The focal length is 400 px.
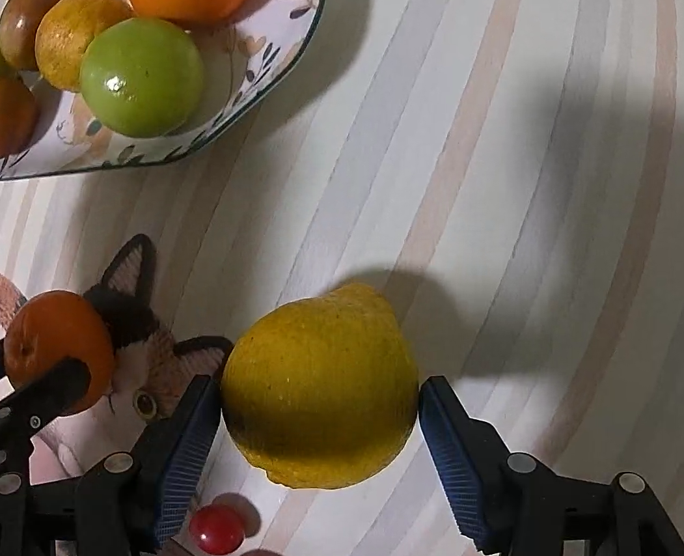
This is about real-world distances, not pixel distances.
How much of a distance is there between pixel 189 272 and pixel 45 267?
116mm

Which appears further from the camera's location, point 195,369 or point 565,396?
point 195,369

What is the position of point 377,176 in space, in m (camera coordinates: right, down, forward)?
(0.014, -0.041, 0.157)

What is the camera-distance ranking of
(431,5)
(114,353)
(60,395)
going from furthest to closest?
(114,353), (431,5), (60,395)

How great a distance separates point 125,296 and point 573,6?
0.27m

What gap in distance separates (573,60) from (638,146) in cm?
4.7

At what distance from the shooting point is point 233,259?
17.0 centimetres

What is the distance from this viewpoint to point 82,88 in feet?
0.43

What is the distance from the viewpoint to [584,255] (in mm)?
138

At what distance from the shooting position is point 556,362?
14.0 centimetres

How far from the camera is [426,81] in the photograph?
0.502 ft

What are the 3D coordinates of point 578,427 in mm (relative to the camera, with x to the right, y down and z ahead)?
(98, 61, 136)

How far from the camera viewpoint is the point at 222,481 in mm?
169

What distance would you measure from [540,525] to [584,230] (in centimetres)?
12.2

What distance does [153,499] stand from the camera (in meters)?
0.06

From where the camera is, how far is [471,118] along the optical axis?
149 millimetres

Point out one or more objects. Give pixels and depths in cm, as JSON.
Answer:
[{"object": "yellow lemon", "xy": [321, 385], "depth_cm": 9.6}, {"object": "plate", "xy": [295, 53], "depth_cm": 13.4}]

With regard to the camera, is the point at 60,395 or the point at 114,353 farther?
the point at 114,353
